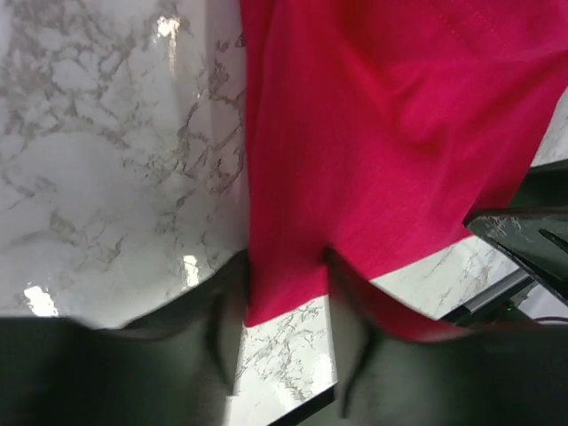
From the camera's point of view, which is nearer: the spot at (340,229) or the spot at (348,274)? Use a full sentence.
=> The nearer to the camera, of the spot at (340,229) and the spot at (348,274), is the spot at (348,274).
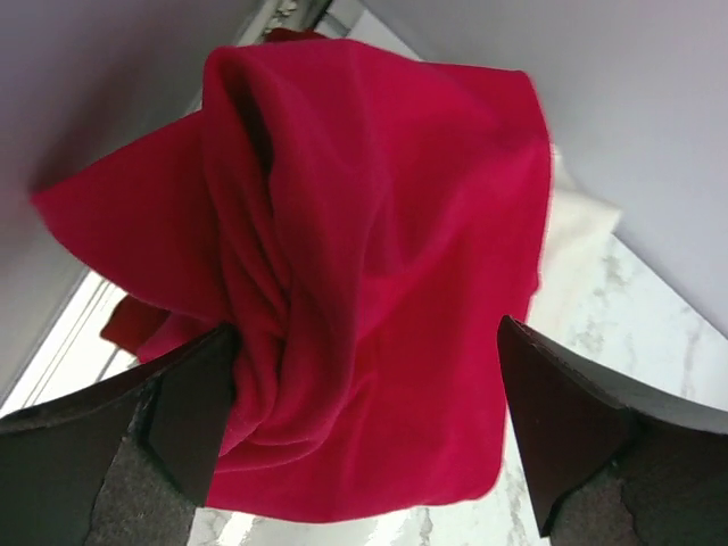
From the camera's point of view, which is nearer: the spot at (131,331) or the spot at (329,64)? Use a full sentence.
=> The nearer to the camera, of the spot at (131,331) and the spot at (329,64), is the spot at (329,64).
